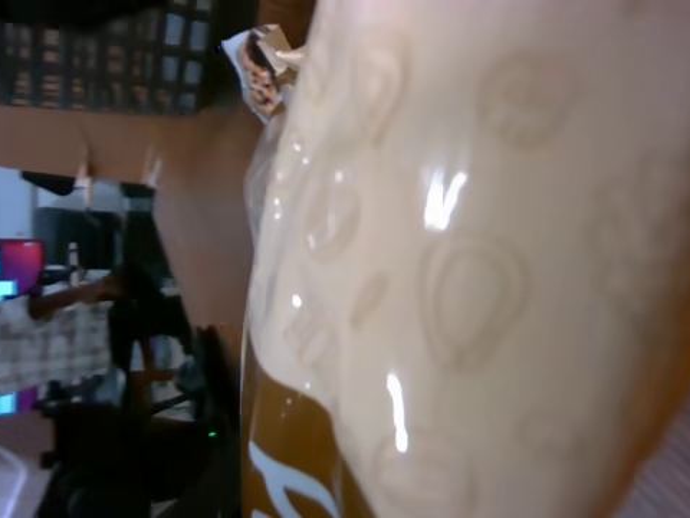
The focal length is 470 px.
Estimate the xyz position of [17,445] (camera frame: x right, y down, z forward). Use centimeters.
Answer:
(-23.5, 13.4, 33.8)

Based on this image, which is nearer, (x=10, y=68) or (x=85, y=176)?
(x=10, y=68)

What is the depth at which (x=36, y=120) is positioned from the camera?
0.71 m

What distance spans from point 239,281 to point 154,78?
206 mm

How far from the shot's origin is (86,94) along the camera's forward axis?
0.41 meters

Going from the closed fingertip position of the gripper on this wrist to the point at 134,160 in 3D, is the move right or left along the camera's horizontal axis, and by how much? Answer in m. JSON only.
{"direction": "left", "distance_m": 0.380}

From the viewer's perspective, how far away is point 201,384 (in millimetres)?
478

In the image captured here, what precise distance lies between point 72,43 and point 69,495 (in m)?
0.35

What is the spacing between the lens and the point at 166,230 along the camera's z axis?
0.75m

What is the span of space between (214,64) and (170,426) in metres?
0.34

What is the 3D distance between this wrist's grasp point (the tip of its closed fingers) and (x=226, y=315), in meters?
0.43

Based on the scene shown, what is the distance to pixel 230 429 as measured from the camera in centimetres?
43.0

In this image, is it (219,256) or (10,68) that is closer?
(10,68)

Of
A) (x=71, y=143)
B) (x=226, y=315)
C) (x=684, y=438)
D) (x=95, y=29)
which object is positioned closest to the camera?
(x=684, y=438)

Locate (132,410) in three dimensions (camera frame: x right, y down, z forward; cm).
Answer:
(-18.1, 13.0, 40.1)

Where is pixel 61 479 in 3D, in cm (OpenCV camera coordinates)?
(-21.1, 16.4, 34.8)

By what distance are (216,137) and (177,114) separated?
3.27 inches

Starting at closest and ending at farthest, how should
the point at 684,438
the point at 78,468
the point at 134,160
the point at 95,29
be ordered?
the point at 684,438, the point at 78,468, the point at 95,29, the point at 134,160

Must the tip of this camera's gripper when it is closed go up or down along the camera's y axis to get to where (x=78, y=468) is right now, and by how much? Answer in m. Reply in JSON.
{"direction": "down", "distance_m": 0.122}

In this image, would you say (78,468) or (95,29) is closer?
(78,468)

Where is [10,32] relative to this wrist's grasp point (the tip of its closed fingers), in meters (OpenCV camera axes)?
(-0.257, -0.208, 0.263)

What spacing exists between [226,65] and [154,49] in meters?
0.07

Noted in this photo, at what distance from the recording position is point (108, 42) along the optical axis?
396 millimetres

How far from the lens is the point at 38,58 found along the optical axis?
375 mm

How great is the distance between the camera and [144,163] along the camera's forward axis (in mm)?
857

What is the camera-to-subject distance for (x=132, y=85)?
1.403 ft
